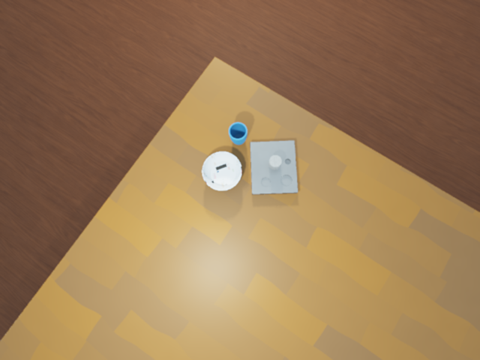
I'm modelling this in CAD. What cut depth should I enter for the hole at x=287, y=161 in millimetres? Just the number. 10
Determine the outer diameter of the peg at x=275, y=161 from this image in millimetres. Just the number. 30
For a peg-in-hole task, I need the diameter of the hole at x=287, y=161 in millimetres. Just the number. 15
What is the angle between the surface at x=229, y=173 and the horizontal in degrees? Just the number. 0
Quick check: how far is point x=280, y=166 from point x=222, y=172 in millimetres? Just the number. 148
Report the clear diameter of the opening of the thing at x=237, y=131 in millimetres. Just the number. 40
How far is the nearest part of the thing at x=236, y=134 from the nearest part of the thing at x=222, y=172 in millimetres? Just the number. 31
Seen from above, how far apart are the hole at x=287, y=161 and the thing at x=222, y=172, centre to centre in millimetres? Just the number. 167
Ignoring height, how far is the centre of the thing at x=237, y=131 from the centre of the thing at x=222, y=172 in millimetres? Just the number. 102
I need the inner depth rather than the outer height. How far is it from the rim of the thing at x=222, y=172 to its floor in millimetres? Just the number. 32
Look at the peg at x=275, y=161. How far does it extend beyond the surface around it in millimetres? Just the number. 31
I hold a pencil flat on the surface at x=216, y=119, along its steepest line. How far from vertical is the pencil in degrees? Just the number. 90
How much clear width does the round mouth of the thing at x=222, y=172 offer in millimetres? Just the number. 95
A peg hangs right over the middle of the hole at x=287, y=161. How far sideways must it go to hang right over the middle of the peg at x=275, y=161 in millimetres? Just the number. 34
